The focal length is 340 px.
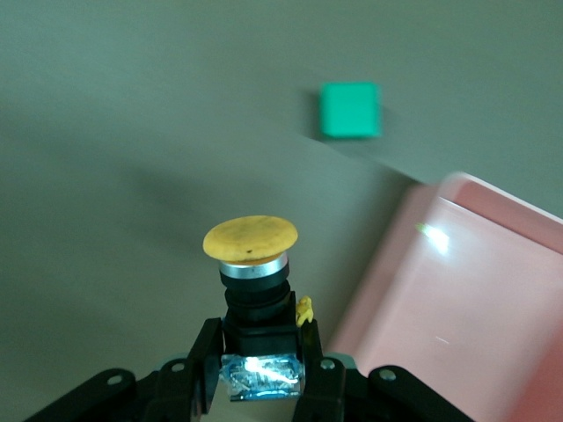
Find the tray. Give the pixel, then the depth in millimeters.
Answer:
(492, 308), 387 millimeters

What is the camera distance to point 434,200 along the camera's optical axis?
0.980ft

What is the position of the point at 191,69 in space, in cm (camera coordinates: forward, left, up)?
(36.1, 9.8, 15.2)

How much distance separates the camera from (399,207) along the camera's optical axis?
1.230 ft

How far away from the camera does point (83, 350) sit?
0.393 metres

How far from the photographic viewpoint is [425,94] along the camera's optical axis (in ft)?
1.190

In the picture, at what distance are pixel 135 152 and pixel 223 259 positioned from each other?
282 millimetres

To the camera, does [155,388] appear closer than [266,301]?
Yes

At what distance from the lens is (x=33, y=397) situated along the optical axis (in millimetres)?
399

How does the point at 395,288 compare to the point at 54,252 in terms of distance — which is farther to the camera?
the point at 54,252

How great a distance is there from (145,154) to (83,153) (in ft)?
0.226

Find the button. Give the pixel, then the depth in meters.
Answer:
(251, 255), 0.136 meters

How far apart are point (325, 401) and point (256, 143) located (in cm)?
30.8

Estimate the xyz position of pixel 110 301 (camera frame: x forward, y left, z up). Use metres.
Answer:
(0.387, 0.198, -0.103)

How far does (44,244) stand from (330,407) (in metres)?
0.407

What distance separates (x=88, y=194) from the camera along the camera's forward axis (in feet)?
1.228

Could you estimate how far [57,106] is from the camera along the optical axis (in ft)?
1.195

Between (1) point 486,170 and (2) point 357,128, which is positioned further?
(1) point 486,170

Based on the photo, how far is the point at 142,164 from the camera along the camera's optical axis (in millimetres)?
371
